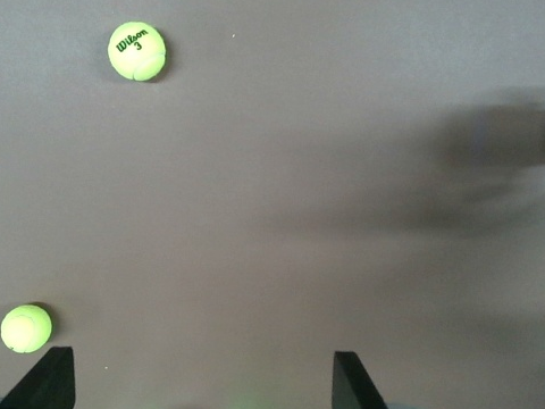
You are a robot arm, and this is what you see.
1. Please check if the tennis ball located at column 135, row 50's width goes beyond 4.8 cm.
yes
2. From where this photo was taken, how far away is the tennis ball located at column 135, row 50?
51.4 cm
